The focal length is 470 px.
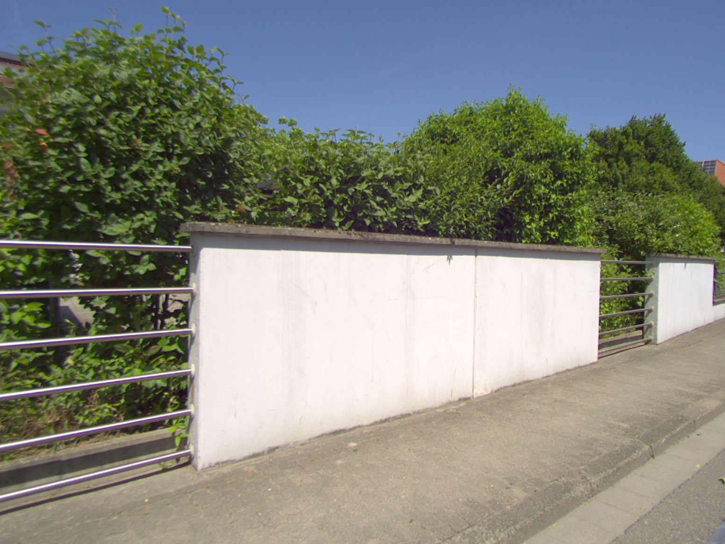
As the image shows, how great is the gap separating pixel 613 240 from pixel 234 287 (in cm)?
911

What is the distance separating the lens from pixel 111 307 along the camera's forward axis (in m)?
3.29

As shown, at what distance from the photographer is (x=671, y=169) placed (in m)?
30.4

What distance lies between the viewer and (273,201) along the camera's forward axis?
444cm

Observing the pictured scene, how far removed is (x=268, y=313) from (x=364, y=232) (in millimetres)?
1287

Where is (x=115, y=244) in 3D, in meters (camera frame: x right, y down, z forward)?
(-1.60, -0.17, 3.11)

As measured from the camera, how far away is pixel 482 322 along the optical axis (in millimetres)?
4767

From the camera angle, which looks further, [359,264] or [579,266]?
[579,266]

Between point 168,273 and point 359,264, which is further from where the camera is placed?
point 359,264

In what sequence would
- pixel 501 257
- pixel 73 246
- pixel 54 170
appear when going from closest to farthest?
1. pixel 54 170
2. pixel 73 246
3. pixel 501 257

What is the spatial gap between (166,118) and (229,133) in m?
0.53

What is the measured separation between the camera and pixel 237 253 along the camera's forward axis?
10.6ft

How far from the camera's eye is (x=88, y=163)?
2963 mm

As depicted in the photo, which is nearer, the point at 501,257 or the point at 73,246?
the point at 73,246

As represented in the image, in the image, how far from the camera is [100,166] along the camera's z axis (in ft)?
10.2

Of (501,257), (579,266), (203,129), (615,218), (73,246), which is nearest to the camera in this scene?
(73,246)

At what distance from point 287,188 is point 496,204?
2.65m

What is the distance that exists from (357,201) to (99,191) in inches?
75.0

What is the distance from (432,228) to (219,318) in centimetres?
231

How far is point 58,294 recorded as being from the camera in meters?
2.76

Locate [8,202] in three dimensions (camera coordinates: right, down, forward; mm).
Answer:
(-2548, -484, 3492)

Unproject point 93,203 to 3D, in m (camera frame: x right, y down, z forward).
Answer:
(-1.79, -0.44, 3.20)

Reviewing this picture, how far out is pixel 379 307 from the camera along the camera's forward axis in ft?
13.0
